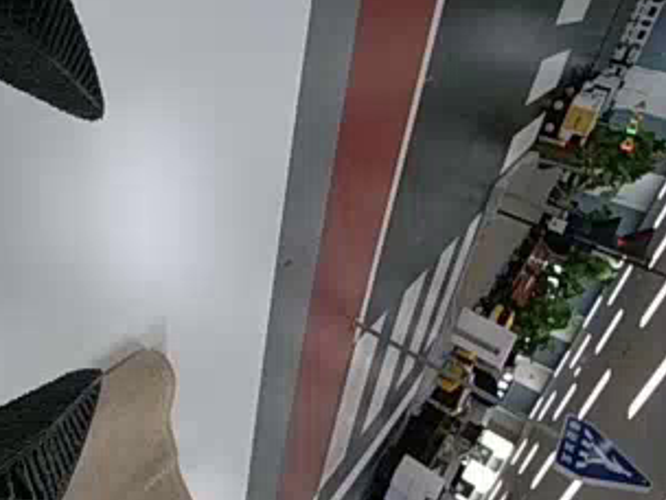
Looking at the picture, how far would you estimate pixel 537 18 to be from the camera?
488.9 centimetres

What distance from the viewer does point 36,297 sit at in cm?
32.5

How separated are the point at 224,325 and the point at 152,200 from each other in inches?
8.05

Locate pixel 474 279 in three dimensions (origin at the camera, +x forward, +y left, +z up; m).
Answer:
(8.310, -2.378, -0.503)

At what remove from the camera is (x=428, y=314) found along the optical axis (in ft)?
20.59

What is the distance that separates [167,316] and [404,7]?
2318mm

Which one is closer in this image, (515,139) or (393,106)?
(393,106)

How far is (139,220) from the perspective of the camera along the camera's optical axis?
1.223ft

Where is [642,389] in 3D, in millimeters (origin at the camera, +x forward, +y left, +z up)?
(6539, -4033, -1822)

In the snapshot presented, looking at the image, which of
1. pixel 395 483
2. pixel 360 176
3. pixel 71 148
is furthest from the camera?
pixel 395 483

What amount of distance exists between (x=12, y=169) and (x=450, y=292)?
6.92 m

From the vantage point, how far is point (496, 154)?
233.38 inches

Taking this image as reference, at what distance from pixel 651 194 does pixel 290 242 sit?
1309.6 centimetres

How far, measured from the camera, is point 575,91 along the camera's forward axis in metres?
8.66

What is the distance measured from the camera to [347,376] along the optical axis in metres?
4.24

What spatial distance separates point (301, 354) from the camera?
120.75 inches

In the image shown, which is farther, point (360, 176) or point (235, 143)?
point (360, 176)

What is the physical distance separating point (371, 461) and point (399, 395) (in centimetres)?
123.0

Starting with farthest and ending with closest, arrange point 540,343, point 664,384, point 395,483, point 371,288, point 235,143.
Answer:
point 540,343, point 395,483, point 664,384, point 371,288, point 235,143

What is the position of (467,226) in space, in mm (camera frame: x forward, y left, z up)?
(6339, -1733, 301)

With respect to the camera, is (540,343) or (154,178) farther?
(540,343)

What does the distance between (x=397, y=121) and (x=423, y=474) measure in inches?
276.62

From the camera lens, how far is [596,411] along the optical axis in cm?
814.2
